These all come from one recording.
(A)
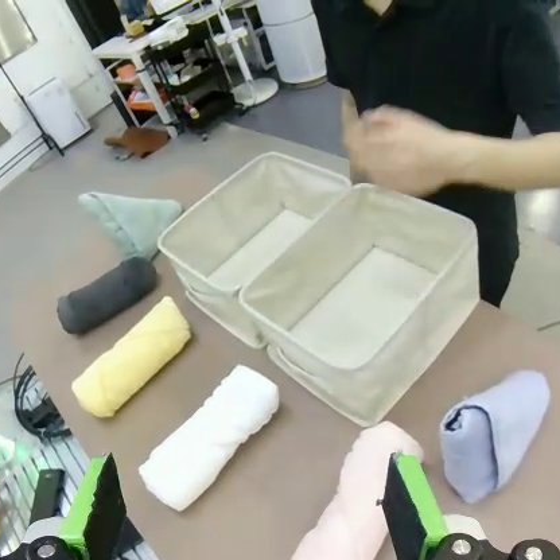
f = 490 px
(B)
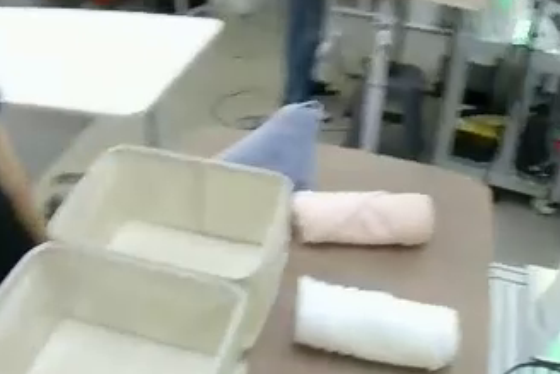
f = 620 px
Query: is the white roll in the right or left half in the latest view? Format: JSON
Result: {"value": "right"}
